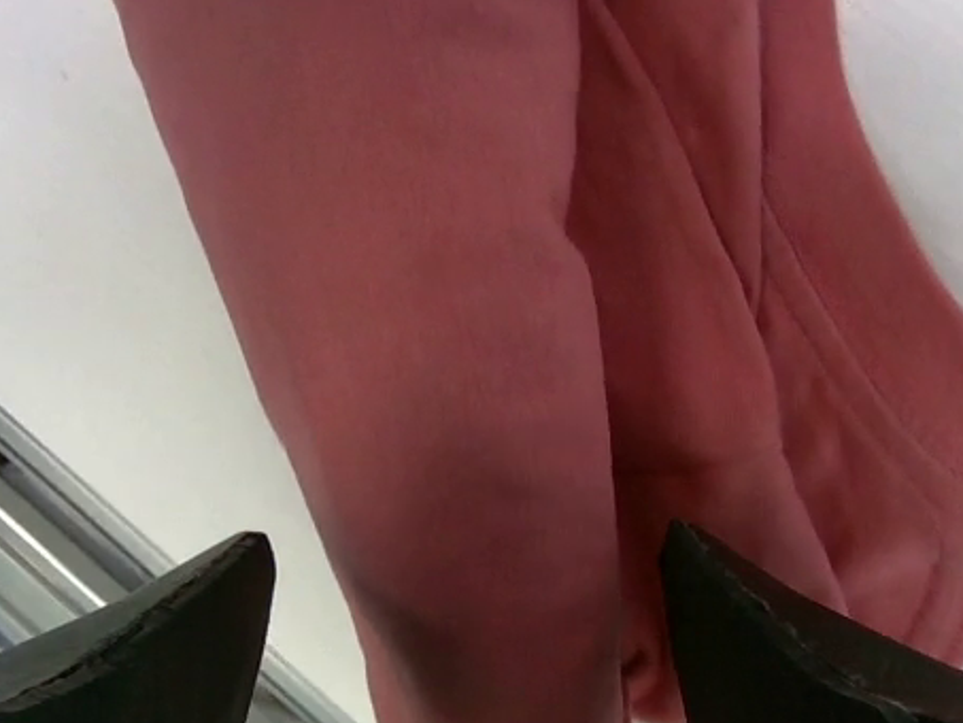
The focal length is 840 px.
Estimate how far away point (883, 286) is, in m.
0.142
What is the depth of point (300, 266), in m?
0.118
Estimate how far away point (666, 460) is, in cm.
15.2
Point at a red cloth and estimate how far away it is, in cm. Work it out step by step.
Position in the image: (572, 273)
Edges: (288, 447), (901, 222)
Size in pixels = sqrt((901 - 288)^2 + (447 - 222)^2) = 653 px
Real size ≈ 10.6 cm
Depth = focal length * real size / size in pixels = 840 * 10.6 / 653 = 13.6 cm
